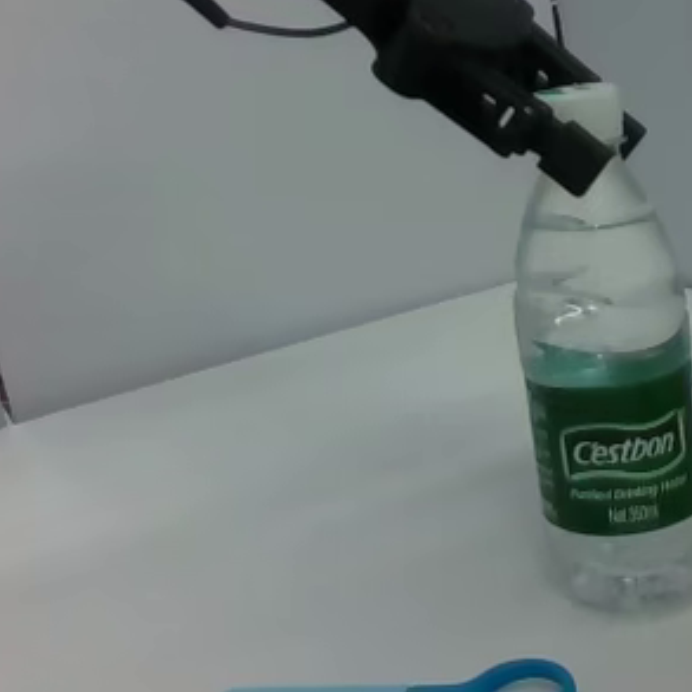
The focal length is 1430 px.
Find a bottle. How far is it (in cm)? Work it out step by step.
Pixel: (601, 303)
Edge pixels: (584, 197), (644, 610)
Size in the image = sqrt((644 - 584)^2 + (610 - 197)^2) = 417 px
Real size ≈ 14.4 cm
Distance from the camera = focal length * real size / size in the image = 1430 * 14.4 / 417 = 49.4 cm
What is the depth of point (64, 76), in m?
0.845
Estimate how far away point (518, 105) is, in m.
0.450
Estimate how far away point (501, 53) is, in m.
0.468
